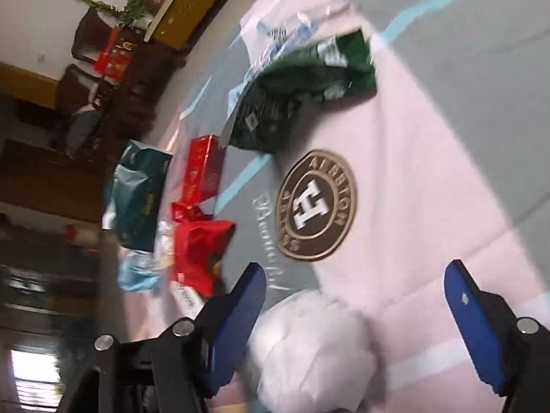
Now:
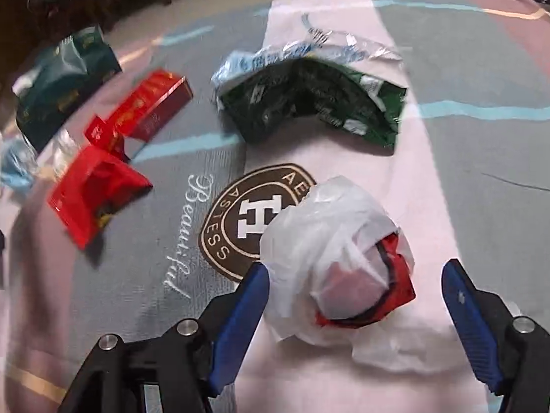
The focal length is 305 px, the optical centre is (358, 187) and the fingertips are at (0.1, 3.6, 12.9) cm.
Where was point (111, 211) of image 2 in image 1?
[218, 258]
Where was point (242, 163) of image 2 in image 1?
[280, 171]
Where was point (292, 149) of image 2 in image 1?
[307, 139]
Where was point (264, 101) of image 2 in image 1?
[263, 120]
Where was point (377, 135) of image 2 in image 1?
[357, 86]
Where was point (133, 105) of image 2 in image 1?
[191, 177]
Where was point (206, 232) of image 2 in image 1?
[280, 236]
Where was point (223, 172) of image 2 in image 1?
[272, 185]
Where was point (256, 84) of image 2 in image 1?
[245, 117]
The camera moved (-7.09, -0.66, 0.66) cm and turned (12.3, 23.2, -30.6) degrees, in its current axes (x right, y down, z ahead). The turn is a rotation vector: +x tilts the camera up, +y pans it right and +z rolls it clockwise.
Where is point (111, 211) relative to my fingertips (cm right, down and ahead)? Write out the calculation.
Match in image 1: (218, 258)
Lens distortion: too large to triangulate
Depth: about 17.5 cm
Right of the camera: about -18.8 cm
Down from the camera: about 1.8 cm
From the fingertips = (right, down, depth) - fingertips = (-18.8, 1.8, 17.5) - (0.1, 3.6, 12.9) = (-18.9, -1.8, 4.6) cm
Between the fingers? no
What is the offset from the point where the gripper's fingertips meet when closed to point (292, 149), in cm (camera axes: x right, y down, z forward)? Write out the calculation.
Match in image 1: (307, 139)
Lens distortion: small
Corrected for the turn = (307, 139) rotated by (-12.3, -23.2, 30.6) degrees = (192, 143)
Disparity in x = 192 - 292 = -100 px
Pixels from centre = 192 - 358 = -166 px
Depth = (focal length * move right - pixels from centre * move ahead) / disparity = (305 * (-7.09) - (-166) * 0.66) / (-100) = (-2162.45 - (-109.56)) / (-100) = -2052.89 / (-100) = 20.5 cm
Right of the camera: about -4.6 cm
Down from the camera: about -2.6 cm
From the fingertips = (right, down, depth) - fingertips = (-4.6, -2.6, 20.5) - (0.1, 3.6, 12.9) = (-4.7, -6.2, 7.6) cm
Between the fingers? no
